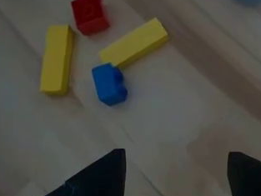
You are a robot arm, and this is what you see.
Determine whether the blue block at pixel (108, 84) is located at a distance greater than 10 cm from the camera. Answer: Yes
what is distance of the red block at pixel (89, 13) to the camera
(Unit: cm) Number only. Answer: 29.2
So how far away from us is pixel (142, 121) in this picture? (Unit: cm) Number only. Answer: 27.4
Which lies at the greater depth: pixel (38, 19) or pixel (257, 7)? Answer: pixel (38, 19)
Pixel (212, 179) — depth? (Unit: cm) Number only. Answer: 24.6
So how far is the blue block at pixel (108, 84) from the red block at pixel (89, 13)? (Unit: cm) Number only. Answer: 8.7
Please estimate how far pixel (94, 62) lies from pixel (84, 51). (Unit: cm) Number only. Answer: 1.8
